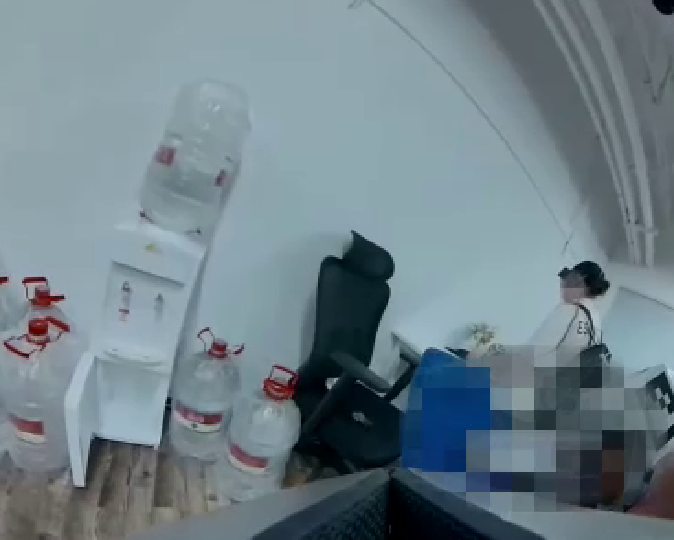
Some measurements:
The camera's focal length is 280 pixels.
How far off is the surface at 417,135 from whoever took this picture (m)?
1.38 meters
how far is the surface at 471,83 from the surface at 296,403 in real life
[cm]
191 centimeters
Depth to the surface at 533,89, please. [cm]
154 centimeters
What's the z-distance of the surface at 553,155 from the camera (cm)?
177 centimeters
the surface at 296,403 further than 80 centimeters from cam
Yep
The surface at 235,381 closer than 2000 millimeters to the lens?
Yep
